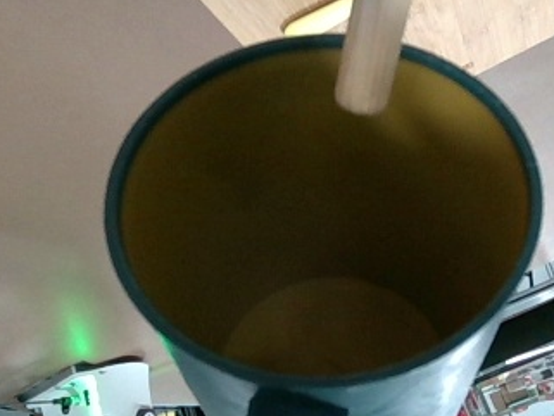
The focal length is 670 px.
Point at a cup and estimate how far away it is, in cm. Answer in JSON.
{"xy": [325, 258], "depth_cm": 20.4}
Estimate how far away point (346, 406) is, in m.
0.116
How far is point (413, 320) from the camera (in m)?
0.208
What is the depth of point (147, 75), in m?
0.508
